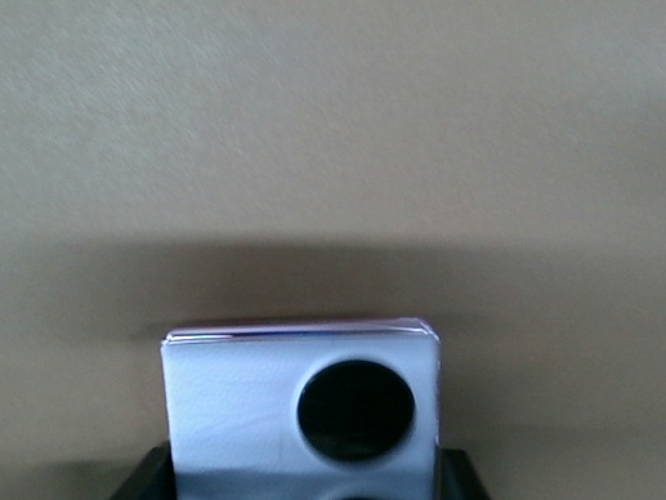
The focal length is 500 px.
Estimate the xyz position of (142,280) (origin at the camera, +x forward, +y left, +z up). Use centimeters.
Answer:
(14.2, 5.4, -0.9)

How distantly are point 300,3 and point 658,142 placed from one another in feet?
0.40

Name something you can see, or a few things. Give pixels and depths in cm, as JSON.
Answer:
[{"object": "lavender-white phone", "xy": [247, 401], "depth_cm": 12.8}]

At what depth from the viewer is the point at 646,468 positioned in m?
0.18

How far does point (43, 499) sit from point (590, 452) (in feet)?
0.60

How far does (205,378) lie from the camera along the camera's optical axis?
128 millimetres

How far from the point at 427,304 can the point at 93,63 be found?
0.12m

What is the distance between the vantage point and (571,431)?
0.563 ft

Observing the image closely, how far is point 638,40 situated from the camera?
157 millimetres

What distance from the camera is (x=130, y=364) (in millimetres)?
144

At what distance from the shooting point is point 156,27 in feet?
0.44

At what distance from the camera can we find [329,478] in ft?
0.42

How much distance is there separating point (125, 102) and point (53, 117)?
0.74 inches

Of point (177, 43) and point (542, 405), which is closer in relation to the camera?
point (177, 43)

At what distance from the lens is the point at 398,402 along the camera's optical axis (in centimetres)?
12.8

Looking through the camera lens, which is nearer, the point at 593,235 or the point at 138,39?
the point at 138,39

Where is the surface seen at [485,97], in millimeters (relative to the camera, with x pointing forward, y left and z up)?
(151, -46, 46)

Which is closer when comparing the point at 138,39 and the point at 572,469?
the point at 138,39
